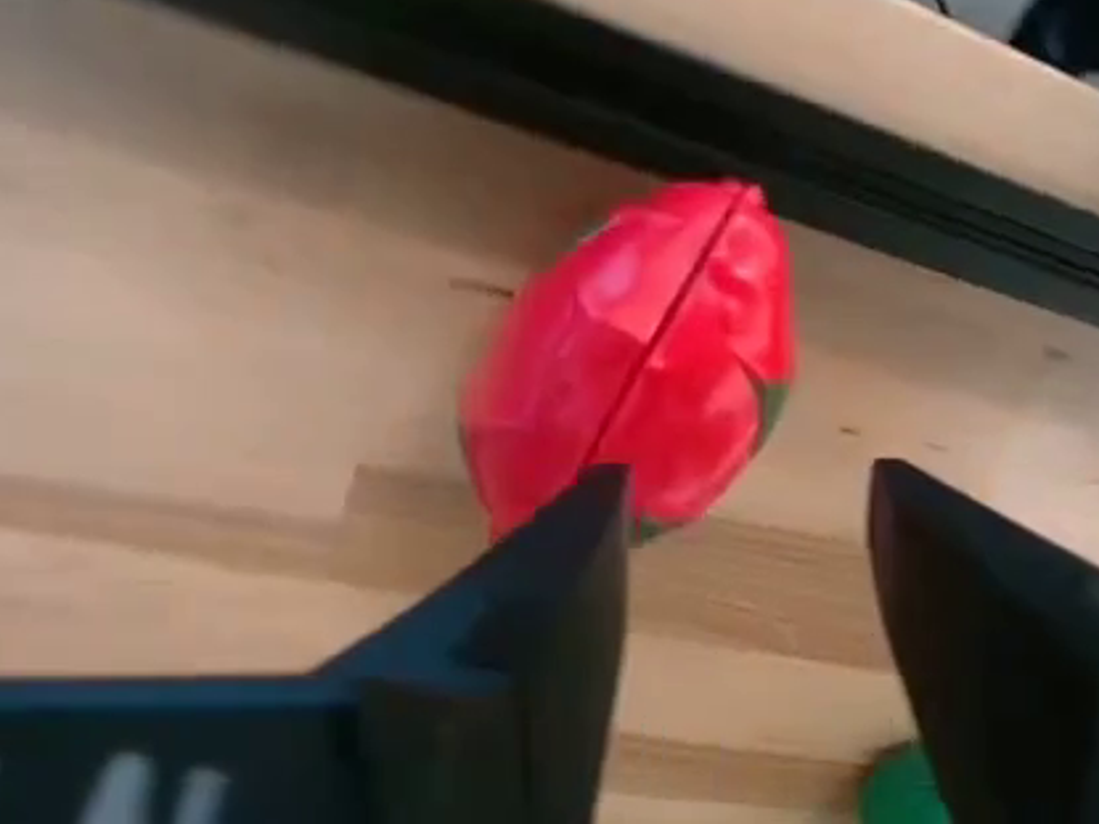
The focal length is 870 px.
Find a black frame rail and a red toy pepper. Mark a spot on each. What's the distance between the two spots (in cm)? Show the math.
Black frame rail: at (565, 59), depth ≈ 10.8 cm
Red toy pepper: at (636, 369), depth ≈ 10.8 cm
Gap across the image ≈ 4.0 cm
Depth gap = 10.8 − 10.8 = 0.0 cm
Distance = √(gap across the image² + depth gap²) = √(4.0² + 0.0²) = 4.0 cm
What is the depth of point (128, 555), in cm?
15.9
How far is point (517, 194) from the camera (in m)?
0.157
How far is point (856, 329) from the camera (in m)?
0.183
